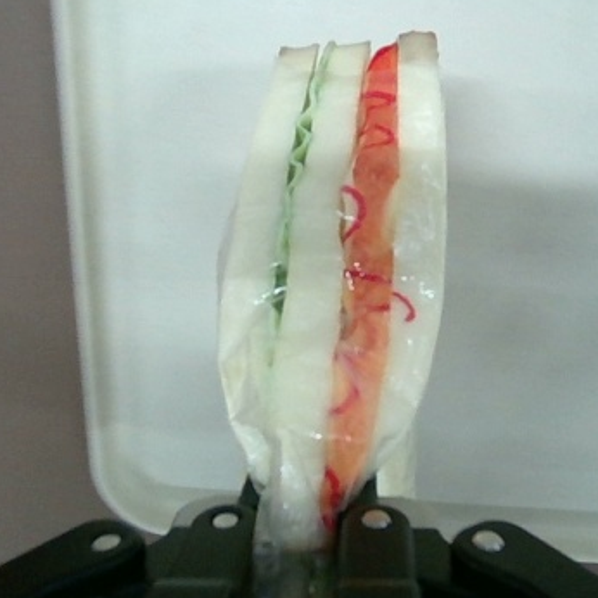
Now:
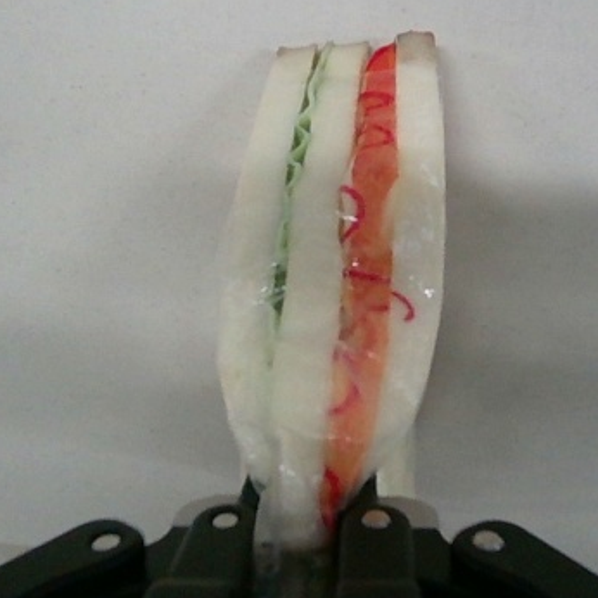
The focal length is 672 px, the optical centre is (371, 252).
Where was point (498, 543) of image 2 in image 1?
on the gripper
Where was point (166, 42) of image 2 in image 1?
hidden
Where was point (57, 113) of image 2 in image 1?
hidden
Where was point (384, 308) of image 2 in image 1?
moved
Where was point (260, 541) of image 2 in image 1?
on the gripper
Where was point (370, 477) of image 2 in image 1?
on the gripper
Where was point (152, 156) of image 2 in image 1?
hidden
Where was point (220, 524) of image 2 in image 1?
on the gripper
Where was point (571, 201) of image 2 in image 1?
out of view
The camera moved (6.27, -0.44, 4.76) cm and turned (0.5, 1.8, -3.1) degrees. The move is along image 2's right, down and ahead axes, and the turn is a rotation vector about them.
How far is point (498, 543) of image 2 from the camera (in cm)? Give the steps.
Match in image 1: it moves with the camera, so can't triangulate
Depth ≈ 10.7 cm
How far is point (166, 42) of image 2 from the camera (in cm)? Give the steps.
Match in image 1: hidden, so can't triangulate
Depth ≈ 20.4 cm
